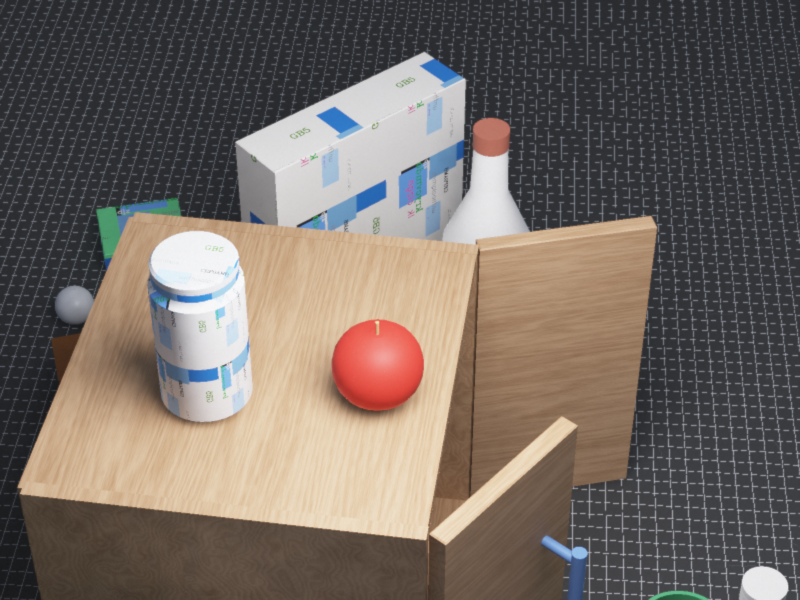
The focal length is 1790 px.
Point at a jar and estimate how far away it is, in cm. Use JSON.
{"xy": [200, 326], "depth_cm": 115.3}
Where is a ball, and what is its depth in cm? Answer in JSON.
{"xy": [74, 304], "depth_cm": 169.4}
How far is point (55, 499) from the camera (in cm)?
116.9
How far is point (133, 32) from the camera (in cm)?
209.5
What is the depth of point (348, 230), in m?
1.537
